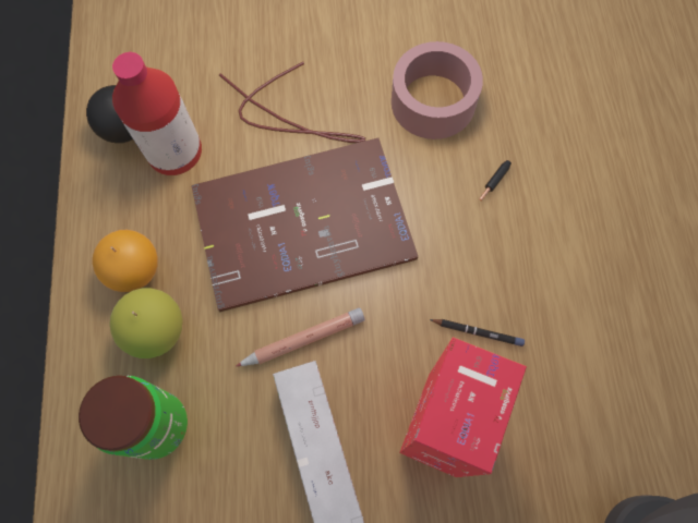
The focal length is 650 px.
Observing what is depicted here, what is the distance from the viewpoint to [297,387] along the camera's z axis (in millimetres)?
635

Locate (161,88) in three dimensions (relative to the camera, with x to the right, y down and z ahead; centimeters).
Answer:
(-18.8, -17.4, 64.5)

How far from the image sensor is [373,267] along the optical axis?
708mm

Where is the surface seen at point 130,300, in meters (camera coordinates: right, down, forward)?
(-0.220, 0.039, 0.644)

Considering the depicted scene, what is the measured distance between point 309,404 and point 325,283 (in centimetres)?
14.2

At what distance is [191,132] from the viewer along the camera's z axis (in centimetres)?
72.2

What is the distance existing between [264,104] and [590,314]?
0.450 metres

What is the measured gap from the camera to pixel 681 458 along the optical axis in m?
0.649

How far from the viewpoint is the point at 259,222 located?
2.385 feet

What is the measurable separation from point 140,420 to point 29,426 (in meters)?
1.151

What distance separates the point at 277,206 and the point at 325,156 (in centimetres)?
8.3

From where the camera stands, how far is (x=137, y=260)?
667 mm

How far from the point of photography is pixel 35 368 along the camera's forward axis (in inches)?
61.25

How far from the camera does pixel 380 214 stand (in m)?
0.728

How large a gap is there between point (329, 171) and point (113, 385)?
338 mm

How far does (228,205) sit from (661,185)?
0.495 m

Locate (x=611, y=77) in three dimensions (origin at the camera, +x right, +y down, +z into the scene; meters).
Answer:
(0.319, -0.224, 0.796)

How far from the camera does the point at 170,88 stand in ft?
2.150
